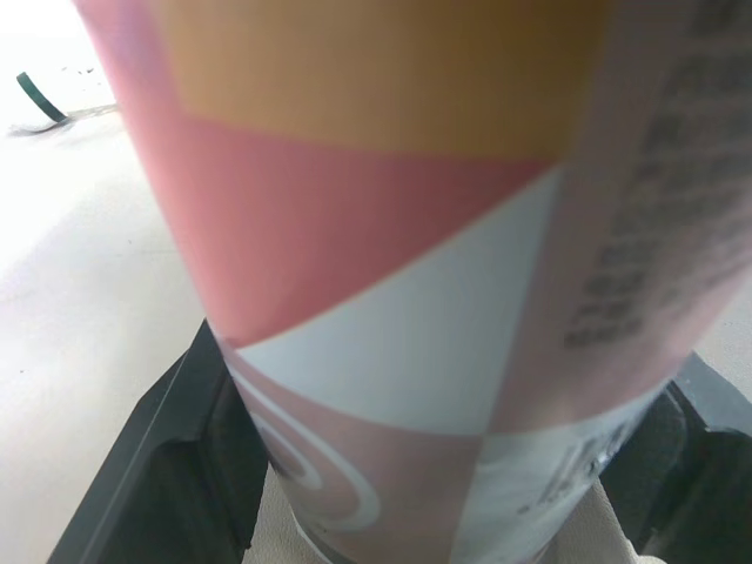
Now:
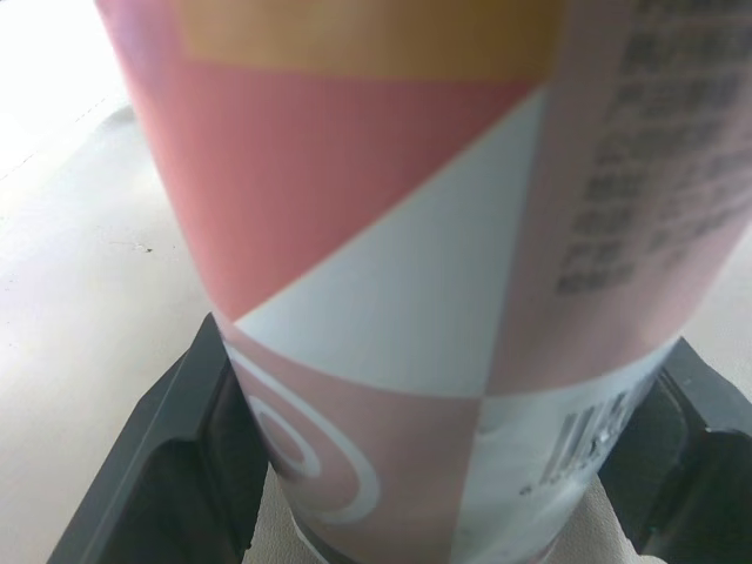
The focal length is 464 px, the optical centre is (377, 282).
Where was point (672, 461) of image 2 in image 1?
on the gripper
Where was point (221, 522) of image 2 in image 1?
on the gripper
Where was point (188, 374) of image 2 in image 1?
on the gripper
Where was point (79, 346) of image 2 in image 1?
out of view
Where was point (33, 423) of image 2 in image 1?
out of view
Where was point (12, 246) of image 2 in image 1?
out of view
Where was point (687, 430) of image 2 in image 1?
on the gripper
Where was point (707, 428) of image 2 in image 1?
on the gripper
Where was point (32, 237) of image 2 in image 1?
out of view
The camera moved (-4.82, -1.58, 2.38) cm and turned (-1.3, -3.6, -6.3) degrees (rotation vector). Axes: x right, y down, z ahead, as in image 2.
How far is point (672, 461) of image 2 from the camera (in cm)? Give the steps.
In image 1: it moves with the camera, so can't triangulate
Depth by eye: about 5.9 cm
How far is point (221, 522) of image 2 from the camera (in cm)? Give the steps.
In image 1: it moves with the camera, so can't triangulate
Depth by eye: about 6.3 cm
